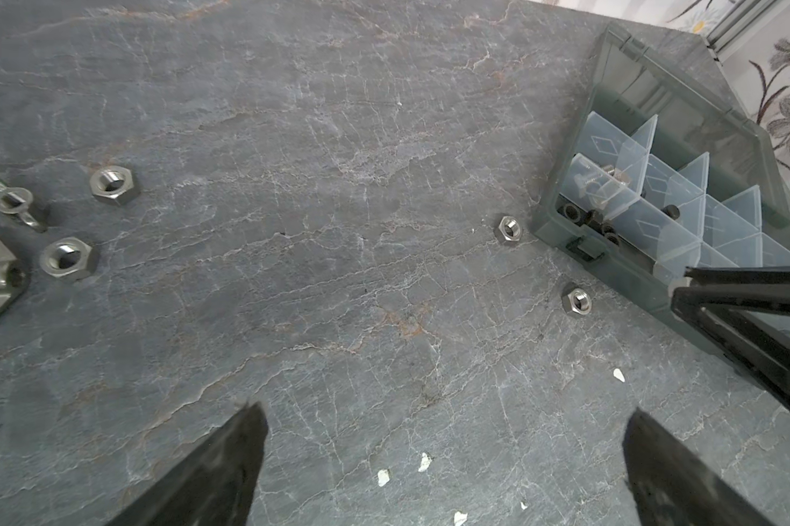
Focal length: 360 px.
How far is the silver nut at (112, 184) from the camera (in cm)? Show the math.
Actual size ~ 2.8 cm
Opposite edges: (103, 167), (123, 204)
Size in pixels = sqrt((123 - 103)**2 + (204 - 167)**2) = 42 px
Distance = focal length * actual size / size in pixels = 360 * 2.8 / 42 = 24.0 cm
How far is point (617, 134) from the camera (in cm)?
37.9
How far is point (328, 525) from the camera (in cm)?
22.4
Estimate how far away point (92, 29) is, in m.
0.304
